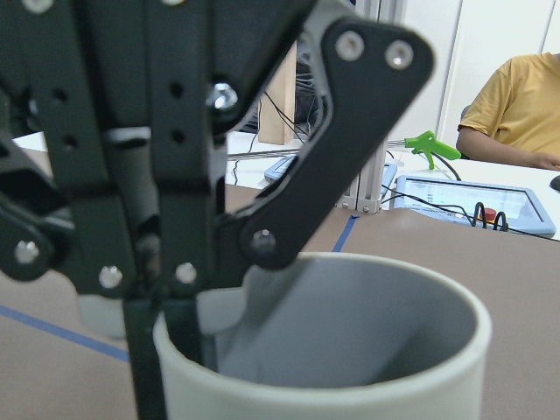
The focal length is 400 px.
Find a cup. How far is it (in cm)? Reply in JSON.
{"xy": [333, 336], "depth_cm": 14.2}
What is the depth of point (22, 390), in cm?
32.4
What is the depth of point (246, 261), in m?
0.10
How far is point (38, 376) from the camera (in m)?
0.34
